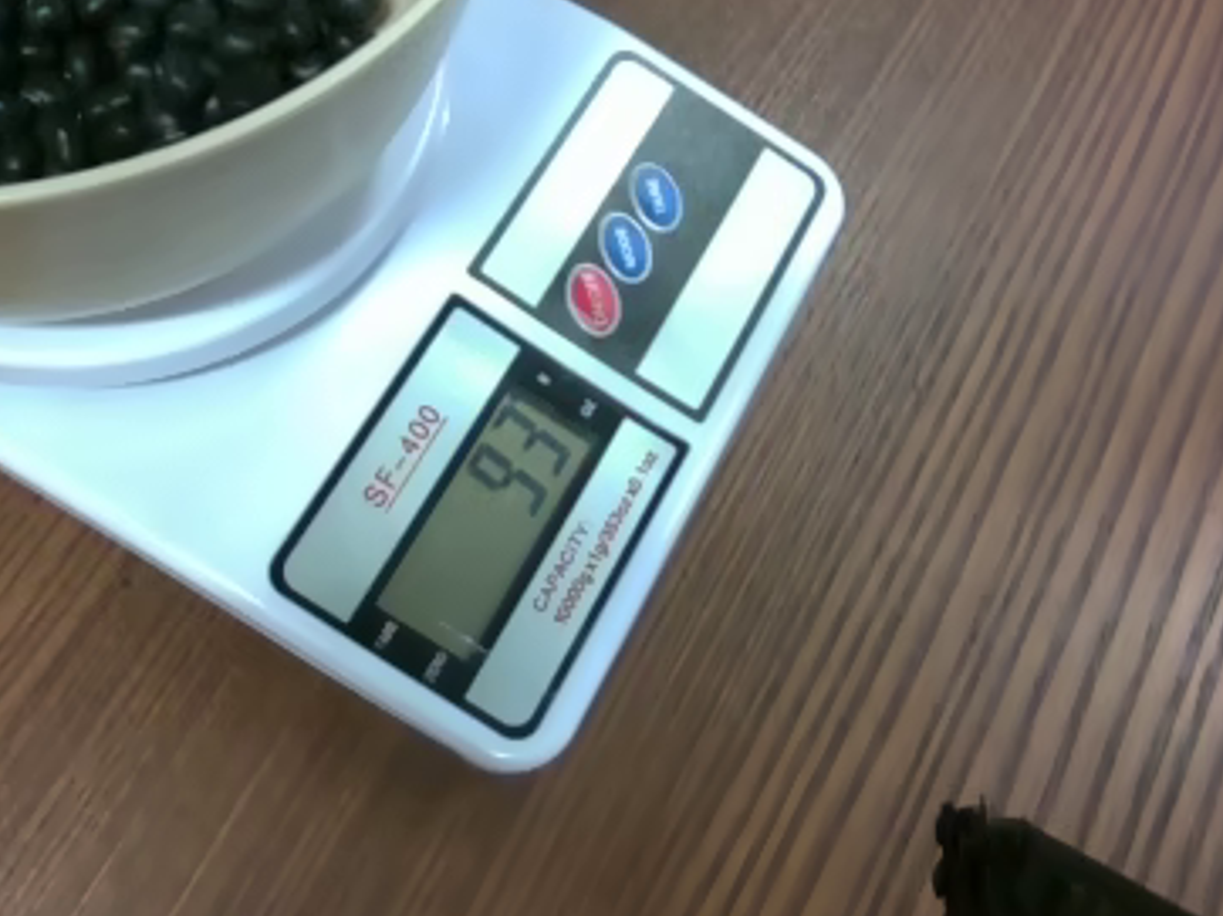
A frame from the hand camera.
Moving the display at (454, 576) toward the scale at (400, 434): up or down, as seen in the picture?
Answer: up
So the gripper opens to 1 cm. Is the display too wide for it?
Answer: yes
